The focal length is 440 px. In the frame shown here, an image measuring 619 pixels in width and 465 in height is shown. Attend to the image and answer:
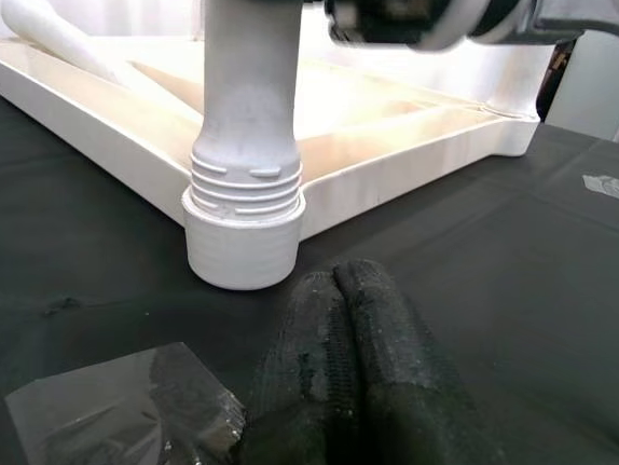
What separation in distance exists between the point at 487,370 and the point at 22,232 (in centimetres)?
24.2

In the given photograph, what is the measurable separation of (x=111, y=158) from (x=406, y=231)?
0.196 meters

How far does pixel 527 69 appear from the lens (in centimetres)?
41.6

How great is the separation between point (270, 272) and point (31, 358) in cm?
10.0

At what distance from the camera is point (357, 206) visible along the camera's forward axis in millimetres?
280

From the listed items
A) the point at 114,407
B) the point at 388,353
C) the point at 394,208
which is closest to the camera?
the point at 388,353

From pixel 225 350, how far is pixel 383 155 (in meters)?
0.157

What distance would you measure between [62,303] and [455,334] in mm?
177

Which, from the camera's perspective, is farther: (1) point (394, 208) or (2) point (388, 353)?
(1) point (394, 208)

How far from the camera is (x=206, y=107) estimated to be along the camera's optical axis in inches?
7.14

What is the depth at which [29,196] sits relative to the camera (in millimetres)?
265

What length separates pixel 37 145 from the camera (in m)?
0.332

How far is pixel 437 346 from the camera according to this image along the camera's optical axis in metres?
0.067

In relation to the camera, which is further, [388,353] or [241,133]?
[241,133]

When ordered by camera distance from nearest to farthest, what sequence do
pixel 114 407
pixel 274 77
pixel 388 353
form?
pixel 388 353 → pixel 114 407 → pixel 274 77

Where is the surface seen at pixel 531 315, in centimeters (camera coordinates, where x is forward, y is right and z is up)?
(22.4, 11.4, -4.3)

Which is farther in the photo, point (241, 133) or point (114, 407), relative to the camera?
point (241, 133)

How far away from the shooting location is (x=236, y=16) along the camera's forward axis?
0.156 metres

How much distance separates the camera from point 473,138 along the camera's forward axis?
37.4 cm

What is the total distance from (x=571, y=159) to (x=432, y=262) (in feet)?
1.042

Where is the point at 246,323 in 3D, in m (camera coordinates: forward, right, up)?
(0.191, -0.028, -0.040)

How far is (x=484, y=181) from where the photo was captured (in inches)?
15.15

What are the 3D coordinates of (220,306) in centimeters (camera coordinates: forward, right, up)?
(19.8, -4.0, -3.4)
